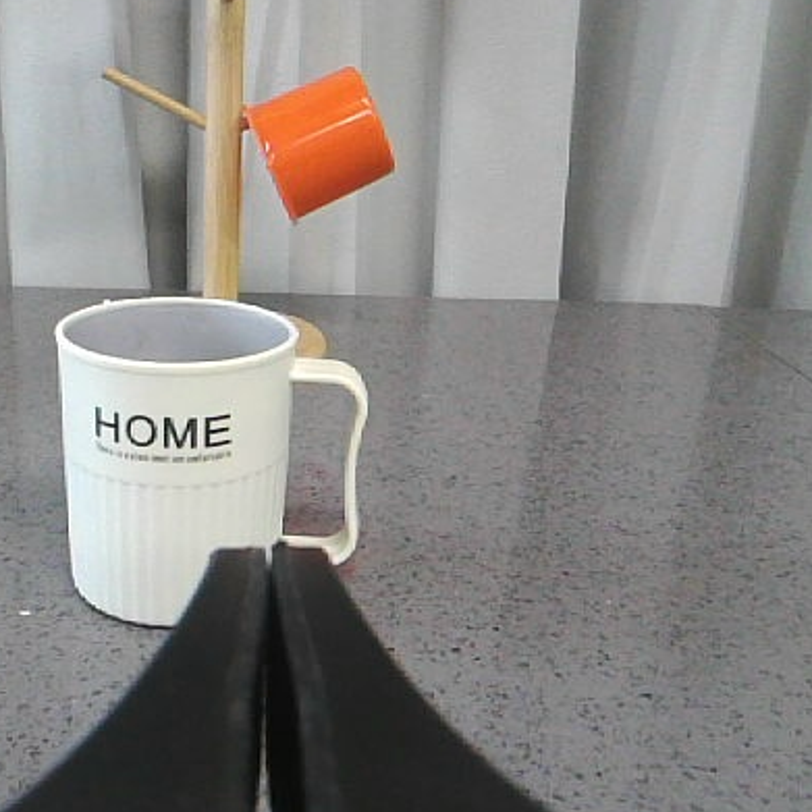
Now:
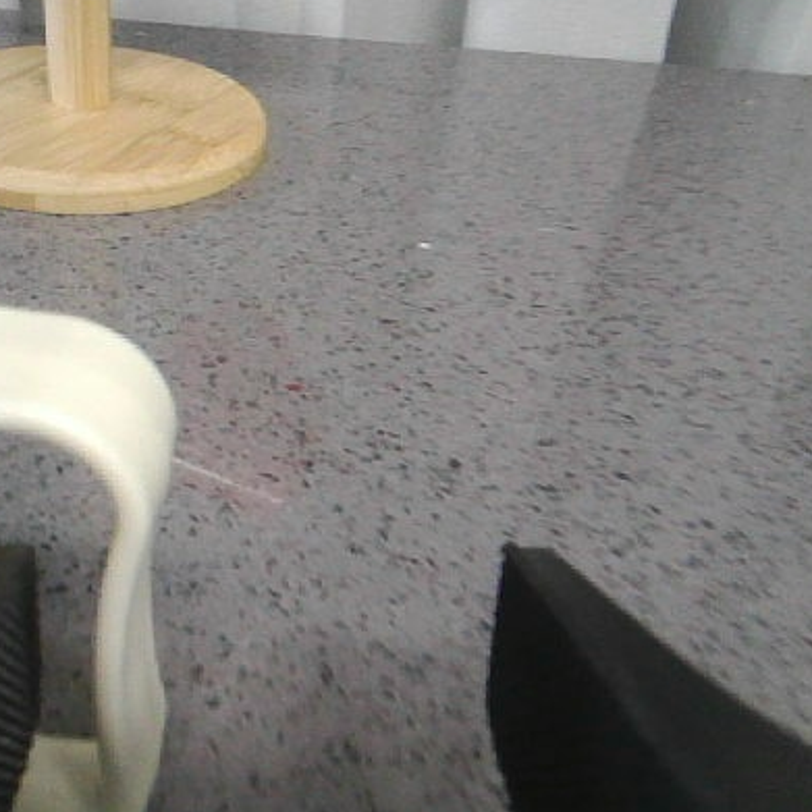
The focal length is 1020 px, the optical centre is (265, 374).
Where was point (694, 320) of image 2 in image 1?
[573, 422]
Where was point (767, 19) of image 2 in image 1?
[619, 272]
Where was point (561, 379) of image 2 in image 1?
[504, 447]
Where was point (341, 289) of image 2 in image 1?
[385, 416]
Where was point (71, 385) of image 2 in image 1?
[343, 374]
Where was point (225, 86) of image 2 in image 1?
[298, 321]
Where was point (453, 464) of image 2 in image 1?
[454, 478]
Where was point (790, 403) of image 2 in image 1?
[620, 452]
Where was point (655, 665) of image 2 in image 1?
on the gripper
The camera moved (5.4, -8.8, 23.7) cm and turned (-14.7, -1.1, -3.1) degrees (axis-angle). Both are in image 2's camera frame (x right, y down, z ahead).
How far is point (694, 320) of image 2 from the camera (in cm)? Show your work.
Same point in image 1: (573, 422)
Lens distortion: small
Corrected for the turn = (573, 422) rotated by (14.7, 1.1, 3.1) degrees = (605, 175)
Shift in y = 175 - 320 = -145 px
Pixels from centre = 175 - 374 = -199 px
Depth = (focal length * move down - pixels from centre * move ahead) / shift = (1020 * (-8.8) - (-199) * 23.7) / (-145) = (-8976 - (-4716.3)) / (-145) = -4259.7 / (-145) = 29.4 cm
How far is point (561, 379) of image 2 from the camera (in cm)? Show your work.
Same point in image 1: (504, 447)
Lens distortion: small
Corrected for the turn = (504, 447) rotated by (14.7, 1.1, 3.1) degrees = (531, 197)
Shift in y = 197 - 379 = -182 px
Pixels from centre = 197 - 374 = -177 px
Depth = (focal length * move down - pixels from centre * move ahead) / shift = (1020 * (-8.8) - (-177) * 23.7) / (-182) = (-8976 - (-4194.9)) / (-182) = -4781.1 / (-182) = 26.3 cm
